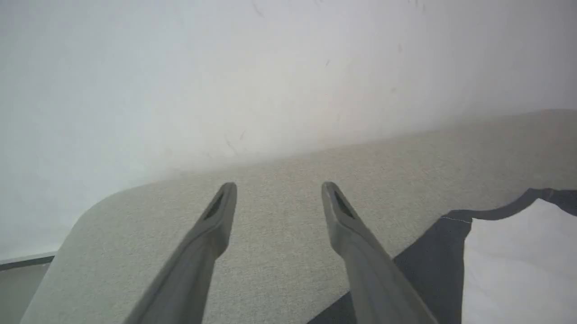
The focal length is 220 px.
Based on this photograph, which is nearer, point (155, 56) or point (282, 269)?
point (282, 269)

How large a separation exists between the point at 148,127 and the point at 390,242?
19.32 inches

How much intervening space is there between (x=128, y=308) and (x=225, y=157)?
13.84 inches

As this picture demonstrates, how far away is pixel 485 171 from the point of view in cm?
32.3

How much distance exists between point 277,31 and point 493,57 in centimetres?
48.3

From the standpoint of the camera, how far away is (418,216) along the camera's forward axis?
27.7 cm

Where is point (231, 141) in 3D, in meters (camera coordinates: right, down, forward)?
(-0.131, -0.035, 0.520)

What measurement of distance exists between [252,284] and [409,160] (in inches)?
11.95

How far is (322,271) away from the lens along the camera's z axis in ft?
0.794

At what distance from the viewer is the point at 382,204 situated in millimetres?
299

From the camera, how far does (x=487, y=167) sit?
0.329 metres

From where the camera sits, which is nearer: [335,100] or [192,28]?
[192,28]

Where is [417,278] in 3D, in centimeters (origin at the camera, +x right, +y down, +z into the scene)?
(13.4, 12.4, 22.2)

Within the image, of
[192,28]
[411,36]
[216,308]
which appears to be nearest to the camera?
[216,308]

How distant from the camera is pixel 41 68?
1.181ft

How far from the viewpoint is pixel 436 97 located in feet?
1.701

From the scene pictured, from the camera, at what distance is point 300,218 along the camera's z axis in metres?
0.300

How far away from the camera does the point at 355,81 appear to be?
46.4 cm

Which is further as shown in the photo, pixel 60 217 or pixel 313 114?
pixel 60 217

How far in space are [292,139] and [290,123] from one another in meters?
0.047

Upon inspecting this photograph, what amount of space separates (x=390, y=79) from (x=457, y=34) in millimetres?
150

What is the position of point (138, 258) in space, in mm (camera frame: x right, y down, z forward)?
(-197, 134, 289)

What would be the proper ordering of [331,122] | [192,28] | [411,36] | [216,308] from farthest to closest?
[331,122], [411,36], [192,28], [216,308]
